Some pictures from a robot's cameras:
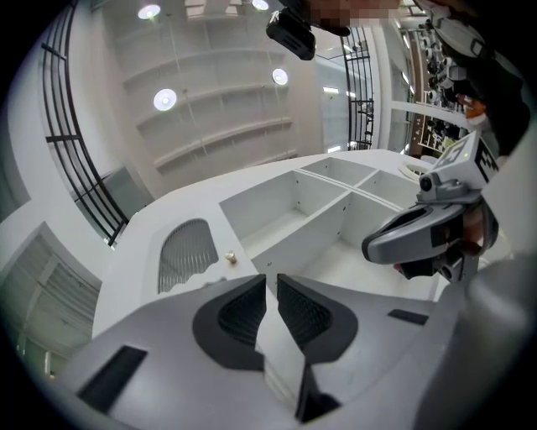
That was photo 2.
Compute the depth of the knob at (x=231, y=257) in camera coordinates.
0.24m
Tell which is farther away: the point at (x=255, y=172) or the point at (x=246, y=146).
The point at (x=246, y=146)
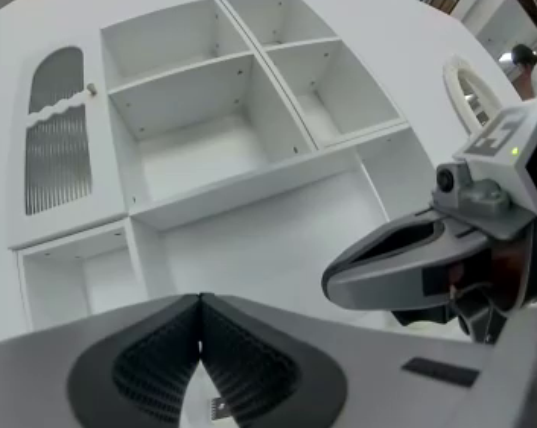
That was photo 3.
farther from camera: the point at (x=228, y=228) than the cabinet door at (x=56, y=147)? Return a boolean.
True
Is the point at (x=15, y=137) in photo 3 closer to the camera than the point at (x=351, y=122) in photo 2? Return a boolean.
True
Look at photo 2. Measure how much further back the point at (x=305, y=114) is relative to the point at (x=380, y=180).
3.18m
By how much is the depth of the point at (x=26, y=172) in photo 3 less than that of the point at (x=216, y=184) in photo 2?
1.06m
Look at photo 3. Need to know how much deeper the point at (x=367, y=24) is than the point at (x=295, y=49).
0.46m
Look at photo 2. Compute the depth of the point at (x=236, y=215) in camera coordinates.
0.55m
